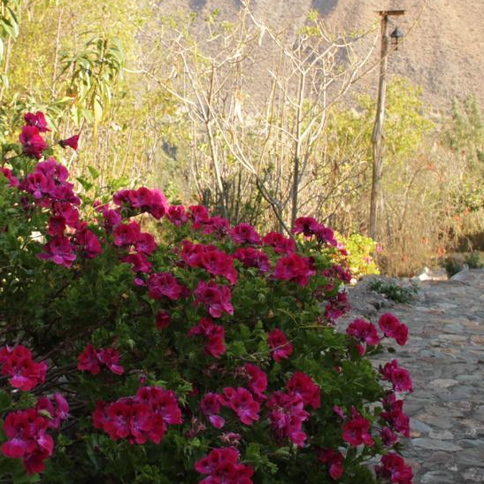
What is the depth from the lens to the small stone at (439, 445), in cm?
361.9
